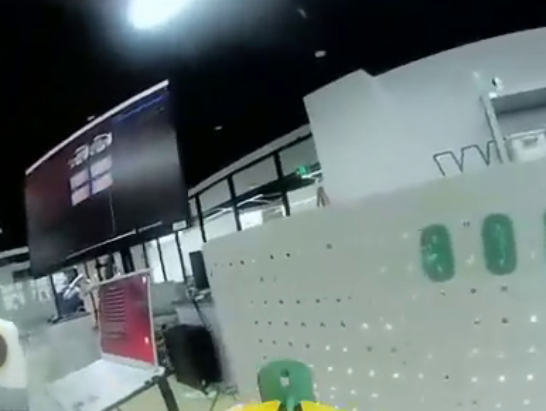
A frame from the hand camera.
Which object lies further away from the lens, the point at 157,373 or the point at 514,243?
The point at 157,373
Does the camera see the point at 268,289 at a greater distance than the point at 119,180? Answer yes or no.
No
Tell me the distance between the camera and the dark screen at 103,197.
63.7 centimeters
Is the point at 344,355 or is the point at 468,353 the farther one from the camera?
The point at 344,355
Depth to the point at 277,312, please.
33.0 centimeters
